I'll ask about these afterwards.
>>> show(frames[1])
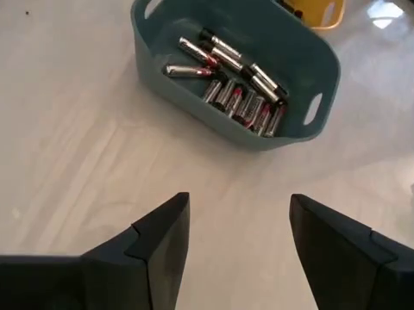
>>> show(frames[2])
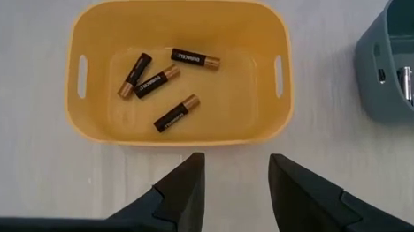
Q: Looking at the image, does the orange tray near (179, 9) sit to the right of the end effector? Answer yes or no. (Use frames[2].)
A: no
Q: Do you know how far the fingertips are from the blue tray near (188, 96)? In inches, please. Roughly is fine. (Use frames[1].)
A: From the fingertips, the distance to the blue tray near (188, 96) comes to 4 inches.
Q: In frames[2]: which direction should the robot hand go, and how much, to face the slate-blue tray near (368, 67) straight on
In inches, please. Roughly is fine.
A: Getting the TCP in line with the slate-blue tray near (368, 67) takes 5 inches to the right and 1 inch up.
